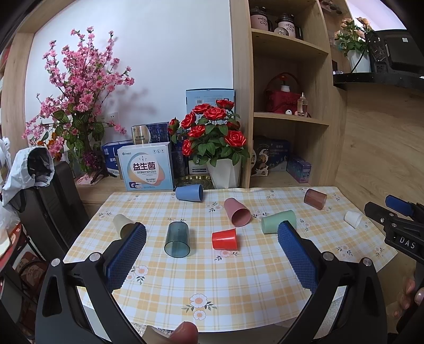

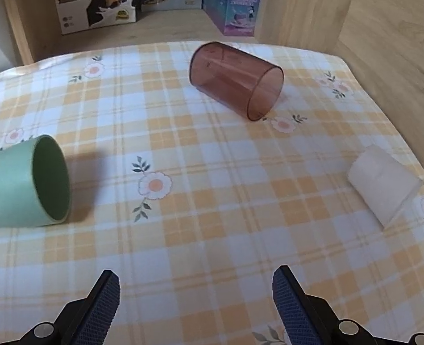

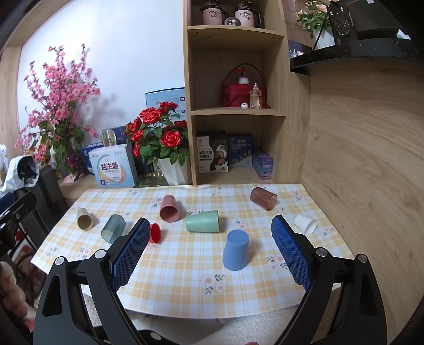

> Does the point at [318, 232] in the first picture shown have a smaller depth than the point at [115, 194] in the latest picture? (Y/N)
Y
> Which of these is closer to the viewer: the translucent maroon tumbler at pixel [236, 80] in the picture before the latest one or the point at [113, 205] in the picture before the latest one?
The point at [113, 205] in the picture before the latest one
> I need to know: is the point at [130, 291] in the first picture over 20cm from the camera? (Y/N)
Y
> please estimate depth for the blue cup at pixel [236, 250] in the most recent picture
34.9cm
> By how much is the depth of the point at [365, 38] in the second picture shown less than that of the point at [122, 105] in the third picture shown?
53.3cm
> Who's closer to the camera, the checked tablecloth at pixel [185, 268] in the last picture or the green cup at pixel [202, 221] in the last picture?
The checked tablecloth
